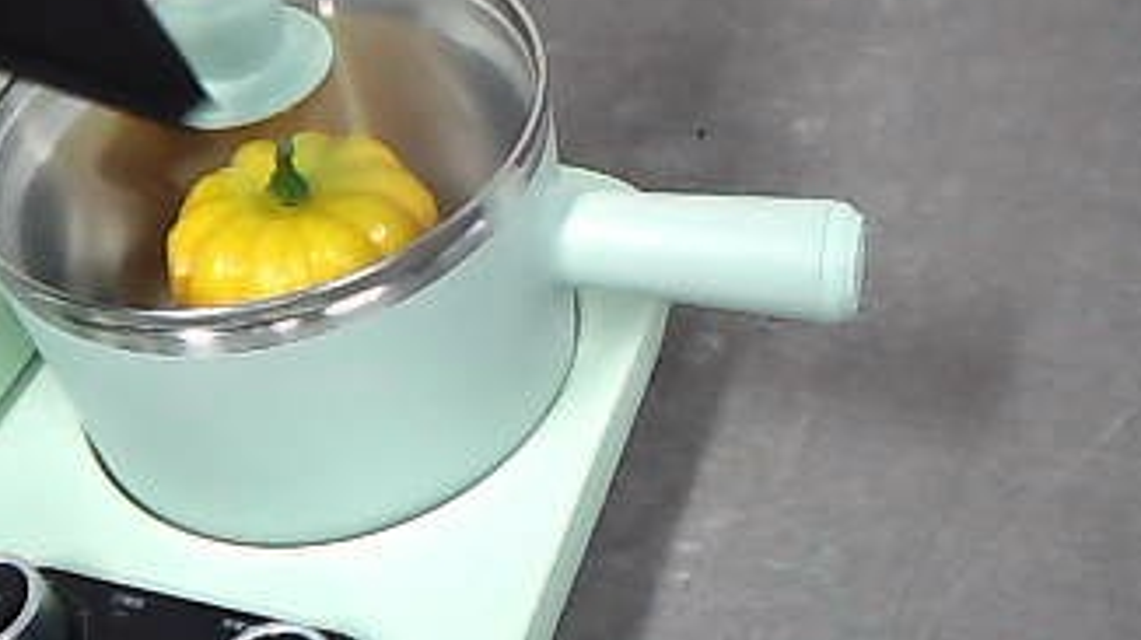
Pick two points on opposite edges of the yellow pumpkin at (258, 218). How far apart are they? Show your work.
Actual span ≈ 7.7 cm
Endpoints: (168, 234), (427, 191)
Span in the image = sqrt((427 - 168)^2 + (234 - 191)^2) = 263 px
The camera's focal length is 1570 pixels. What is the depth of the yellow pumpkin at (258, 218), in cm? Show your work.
Distance = focal length * actual span / span in the image = 1570 * 7.7 / 263 = 46.0 cm
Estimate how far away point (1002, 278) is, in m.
0.540
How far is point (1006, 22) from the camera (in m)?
0.631
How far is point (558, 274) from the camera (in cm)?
42.5
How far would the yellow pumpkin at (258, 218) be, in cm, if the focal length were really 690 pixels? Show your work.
Distance = focal length * actual span / span in the image = 690 * 7.7 / 263 = 20.2 cm
